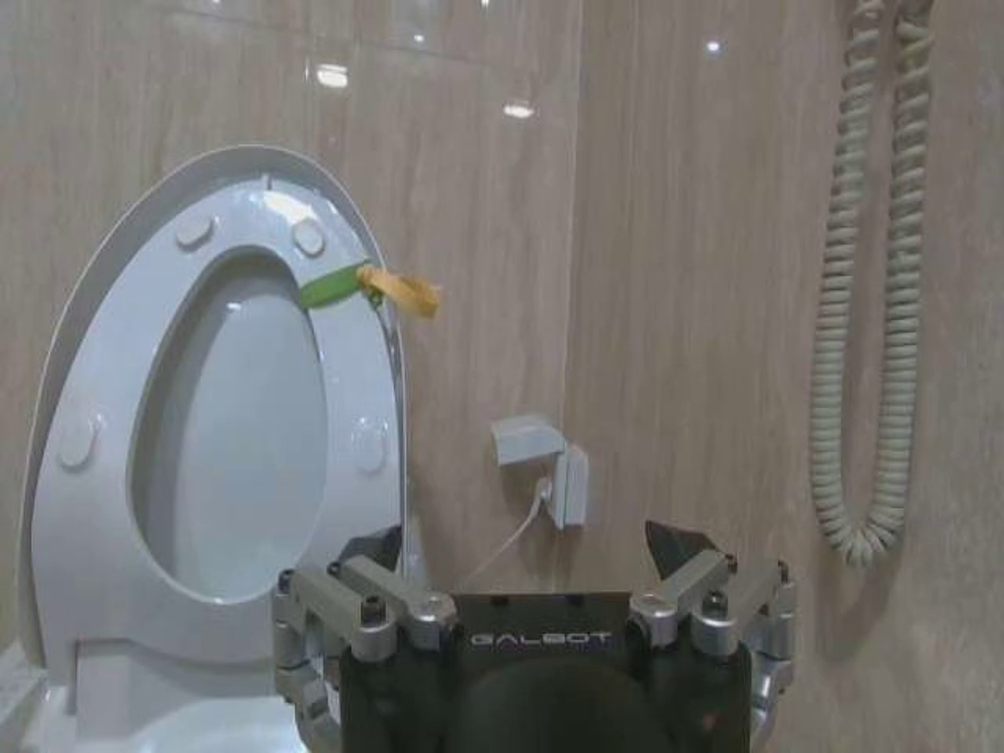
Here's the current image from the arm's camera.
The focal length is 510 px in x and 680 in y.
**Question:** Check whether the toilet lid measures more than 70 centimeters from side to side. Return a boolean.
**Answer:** false

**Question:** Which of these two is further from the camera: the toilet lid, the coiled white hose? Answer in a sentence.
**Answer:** That would be the toilet lid.

